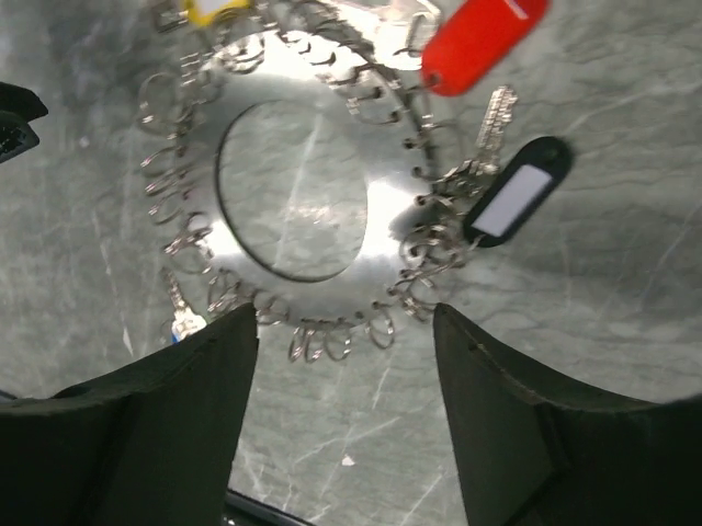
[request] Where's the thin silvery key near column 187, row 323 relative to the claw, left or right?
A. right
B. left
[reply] B
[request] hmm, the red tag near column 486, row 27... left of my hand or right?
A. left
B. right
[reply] B
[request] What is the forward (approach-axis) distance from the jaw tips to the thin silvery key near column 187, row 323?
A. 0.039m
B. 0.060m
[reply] B
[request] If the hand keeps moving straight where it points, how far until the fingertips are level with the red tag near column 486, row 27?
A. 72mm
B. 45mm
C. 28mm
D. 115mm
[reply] A
